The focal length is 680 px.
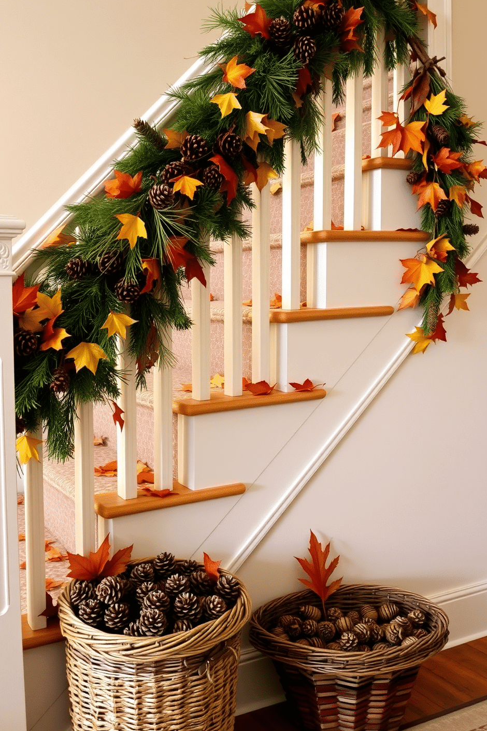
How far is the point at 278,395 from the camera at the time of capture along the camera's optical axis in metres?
1.66

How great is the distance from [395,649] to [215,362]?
3.13 ft

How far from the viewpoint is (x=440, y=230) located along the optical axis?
183 cm

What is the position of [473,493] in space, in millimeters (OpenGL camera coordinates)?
(696, -388, -2066)

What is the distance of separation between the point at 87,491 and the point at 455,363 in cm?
112

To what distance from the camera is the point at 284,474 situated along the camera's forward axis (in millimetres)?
1713

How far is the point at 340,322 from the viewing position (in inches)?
69.2

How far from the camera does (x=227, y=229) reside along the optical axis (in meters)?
1.51

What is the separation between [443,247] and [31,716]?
148 cm

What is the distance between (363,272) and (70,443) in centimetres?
87

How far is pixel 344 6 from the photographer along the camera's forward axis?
1604 millimetres

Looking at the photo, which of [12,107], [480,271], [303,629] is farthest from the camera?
[12,107]

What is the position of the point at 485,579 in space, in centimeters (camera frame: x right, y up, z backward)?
(75, -67, -212)

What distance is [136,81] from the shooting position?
2.93 meters

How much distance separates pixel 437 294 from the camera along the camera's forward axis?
184 centimetres

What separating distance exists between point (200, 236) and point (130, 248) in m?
0.19

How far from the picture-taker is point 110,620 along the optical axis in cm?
126

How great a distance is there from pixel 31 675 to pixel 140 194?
102 cm

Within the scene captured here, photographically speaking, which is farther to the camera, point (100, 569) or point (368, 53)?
point (368, 53)

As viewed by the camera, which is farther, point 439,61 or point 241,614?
point 439,61

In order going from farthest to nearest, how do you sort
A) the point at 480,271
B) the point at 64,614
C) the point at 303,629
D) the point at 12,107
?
the point at 12,107, the point at 480,271, the point at 303,629, the point at 64,614

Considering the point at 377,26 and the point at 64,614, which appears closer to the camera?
the point at 64,614

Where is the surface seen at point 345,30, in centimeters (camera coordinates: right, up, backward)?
(23, 77, -156)
